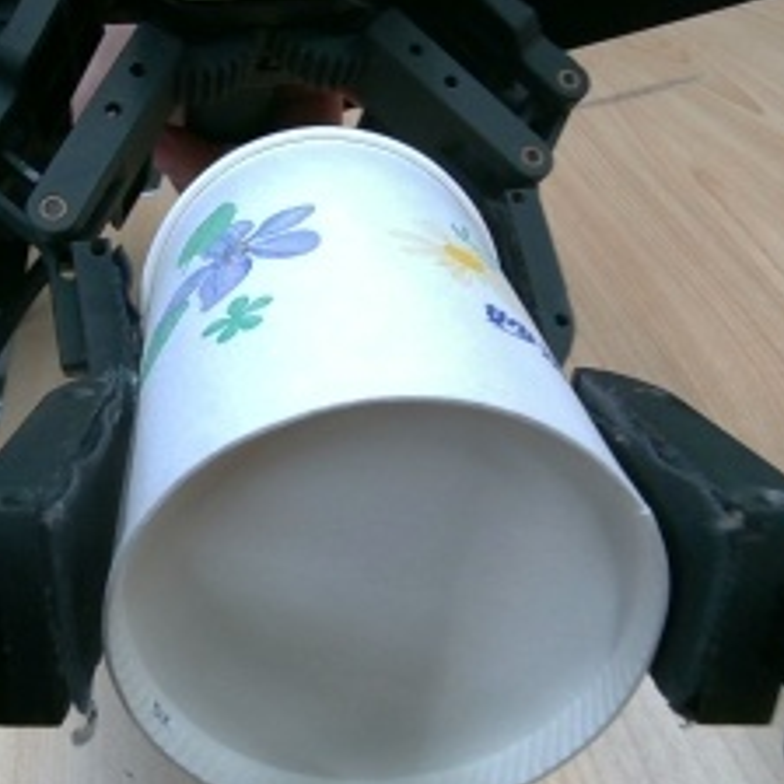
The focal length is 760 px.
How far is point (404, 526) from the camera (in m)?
0.069
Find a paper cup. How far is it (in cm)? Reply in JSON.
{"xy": [386, 603], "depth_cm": 7.2}
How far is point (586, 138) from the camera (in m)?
0.408
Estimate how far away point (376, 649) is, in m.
0.074
